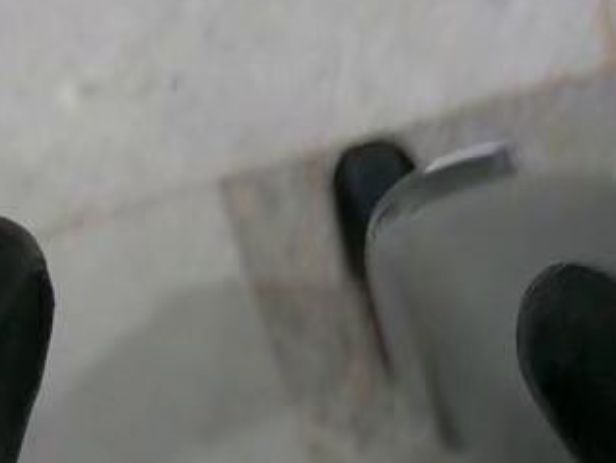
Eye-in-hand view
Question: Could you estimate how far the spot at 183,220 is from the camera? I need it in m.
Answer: Roughly 0.593 m.

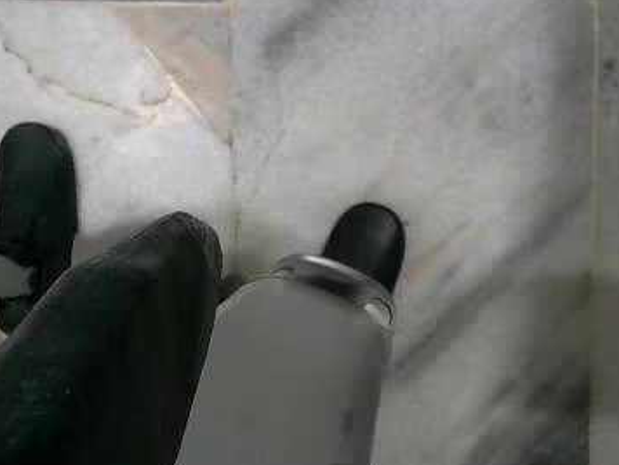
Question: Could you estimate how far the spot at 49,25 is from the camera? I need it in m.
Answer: Roughly 0.646 m.

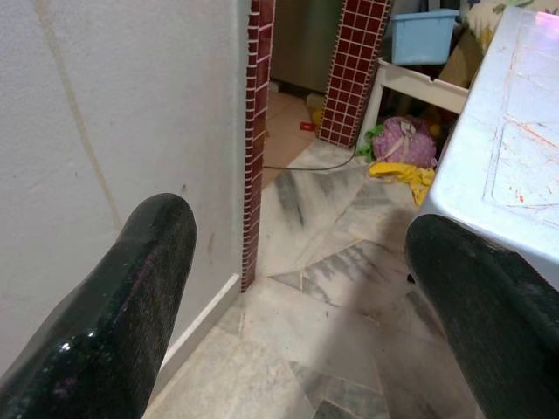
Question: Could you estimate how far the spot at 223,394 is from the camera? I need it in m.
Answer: Roughly 0.809 m.

